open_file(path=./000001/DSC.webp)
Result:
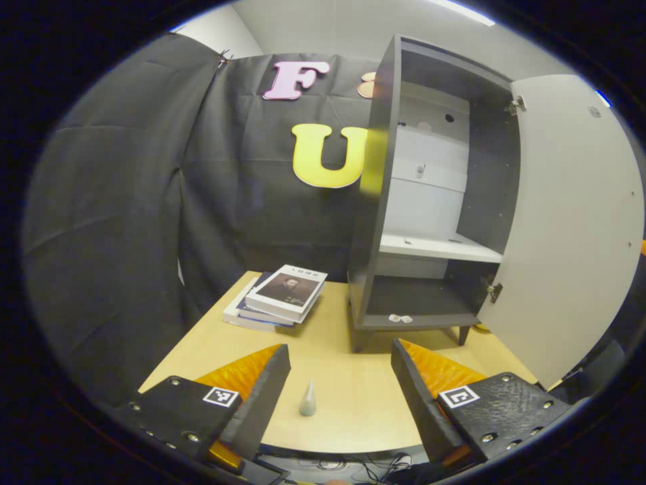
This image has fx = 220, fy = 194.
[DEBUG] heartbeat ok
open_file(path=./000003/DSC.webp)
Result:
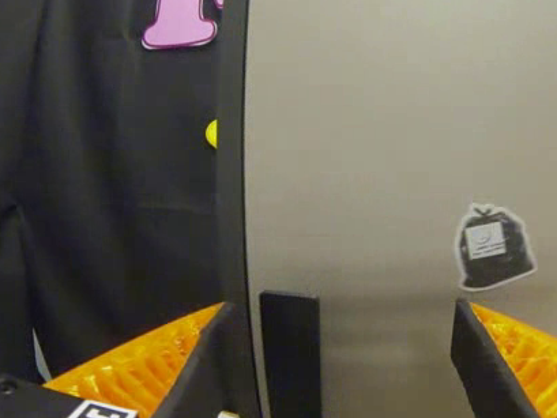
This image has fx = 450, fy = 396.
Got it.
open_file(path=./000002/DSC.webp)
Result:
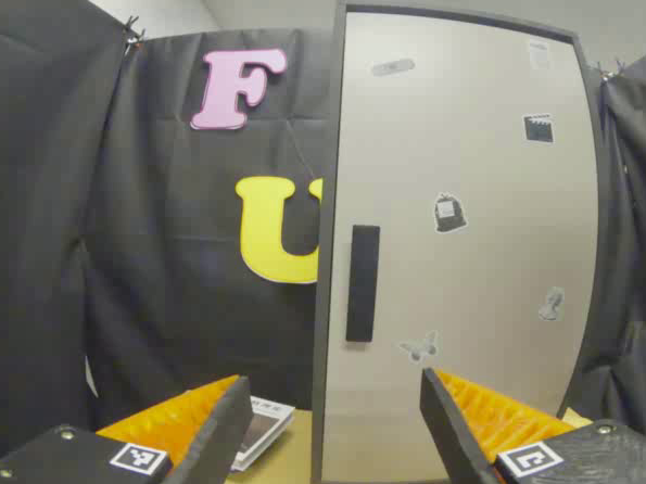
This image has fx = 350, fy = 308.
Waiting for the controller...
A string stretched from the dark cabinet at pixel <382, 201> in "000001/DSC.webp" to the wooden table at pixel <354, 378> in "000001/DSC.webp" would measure 46.5 cm.
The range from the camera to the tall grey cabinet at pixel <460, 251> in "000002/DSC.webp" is 38.9 cm.
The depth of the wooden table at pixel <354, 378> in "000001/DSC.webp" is 42.4 cm.
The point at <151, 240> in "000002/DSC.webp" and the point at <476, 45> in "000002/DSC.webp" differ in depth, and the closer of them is the point at <476, 45> in "000002/DSC.webp".
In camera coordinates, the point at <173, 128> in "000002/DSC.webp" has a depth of 95.6 cm.
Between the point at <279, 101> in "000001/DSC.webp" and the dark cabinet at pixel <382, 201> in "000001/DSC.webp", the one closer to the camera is the dark cabinet at pixel <382, 201> in "000001/DSC.webp".
